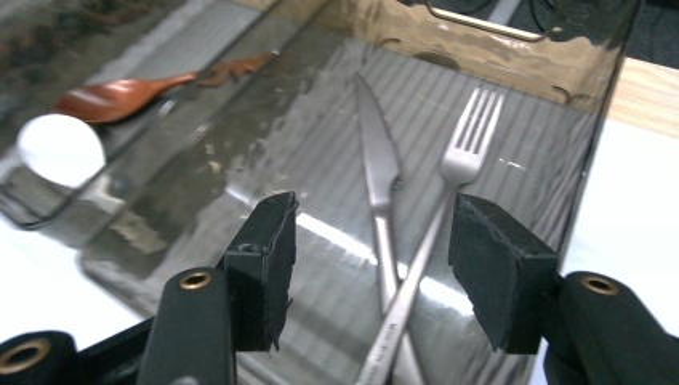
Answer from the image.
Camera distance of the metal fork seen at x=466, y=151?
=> 22.8 cm
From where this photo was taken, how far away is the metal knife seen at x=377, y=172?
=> 22.6 cm
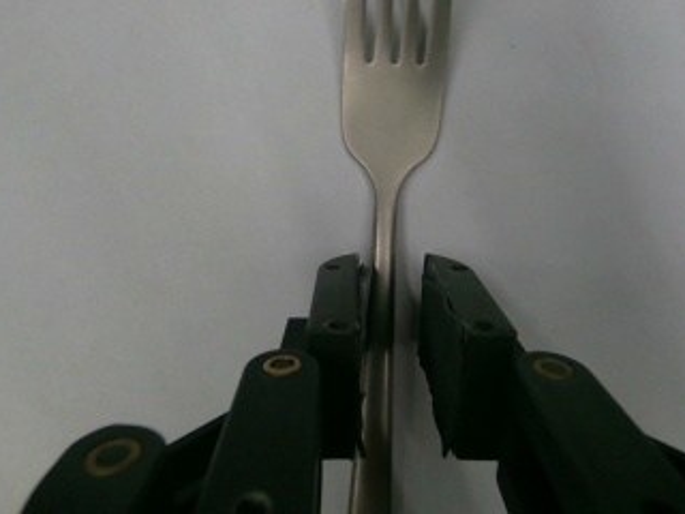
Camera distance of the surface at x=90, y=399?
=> 11.6 cm
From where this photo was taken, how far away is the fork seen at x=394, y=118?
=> 10.3 cm
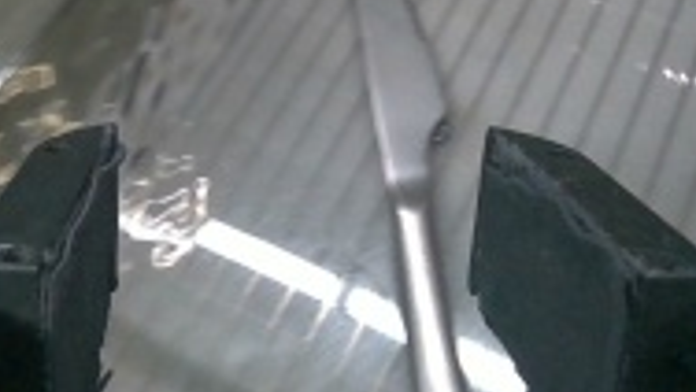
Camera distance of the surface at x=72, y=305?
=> 7.6 cm
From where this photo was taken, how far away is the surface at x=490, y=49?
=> 25.6 cm
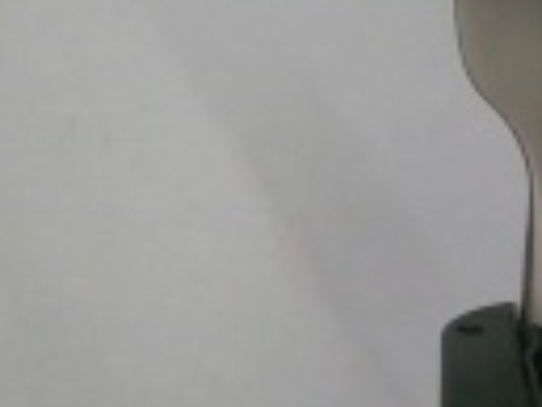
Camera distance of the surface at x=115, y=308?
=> 16.7 cm
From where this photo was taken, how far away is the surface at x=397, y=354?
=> 15.4 cm
